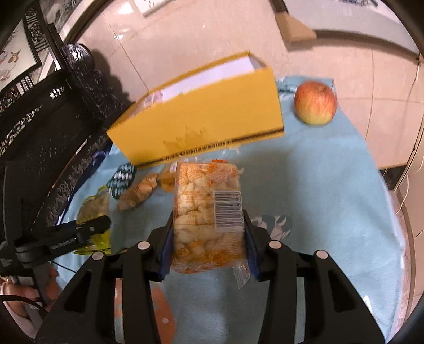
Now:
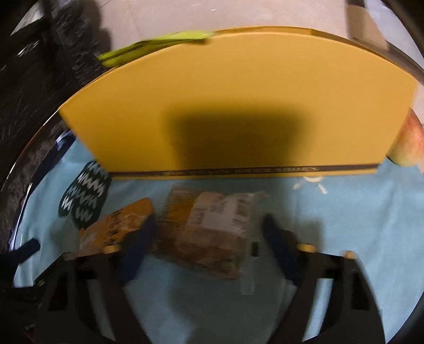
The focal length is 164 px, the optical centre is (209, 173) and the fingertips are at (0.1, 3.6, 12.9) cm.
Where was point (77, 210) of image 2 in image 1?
[115, 190]
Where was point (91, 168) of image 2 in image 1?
[123, 168]
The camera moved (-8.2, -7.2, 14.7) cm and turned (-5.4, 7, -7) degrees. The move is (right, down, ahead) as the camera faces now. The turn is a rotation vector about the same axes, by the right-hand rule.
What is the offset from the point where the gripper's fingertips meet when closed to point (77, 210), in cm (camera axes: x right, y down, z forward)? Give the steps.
Match in image 1: (115, 190)
Lens distortion: too large to triangulate
Estimated depth ≈ 17.1 cm
Right of the camera ≈ -18.9 cm
Down from the camera ≈ 5.3 cm
From the fingertips = (right, down, depth) - fingertips = (-18.9, 5.3, 17.1) - (0.1, 3.6, 12.9) = (-19.0, 1.7, 4.2) cm
Between the fingers? no
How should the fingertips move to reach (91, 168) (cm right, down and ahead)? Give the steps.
Match in image 1: (123, 168)
Lens distortion: too large to triangulate
Estimated depth ≈ 21.6 cm
Right of the camera ≈ -19.3 cm
Down from the camera ≈ -0.8 cm
From the fingertips = (right, down, depth) - fingertips = (-19.3, -0.8, 21.6) - (0.1, 3.6, 12.9) = (-19.4, -4.4, 8.7) cm
Between the fingers? no
